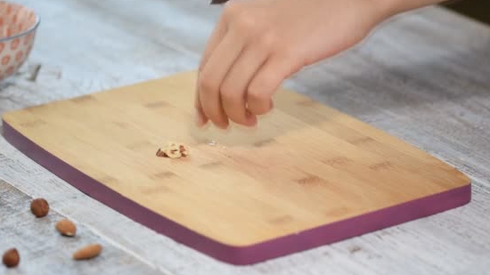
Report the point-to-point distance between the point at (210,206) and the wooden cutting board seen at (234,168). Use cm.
about 7.4 centimeters
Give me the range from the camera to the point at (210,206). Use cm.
about 106.0 centimeters
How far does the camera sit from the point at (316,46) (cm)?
about 112.5 centimeters
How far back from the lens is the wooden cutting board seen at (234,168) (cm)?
about 112.6 centimeters
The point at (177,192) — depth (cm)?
about 108.4 centimeters
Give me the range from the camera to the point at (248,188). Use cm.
about 109.1 centimeters
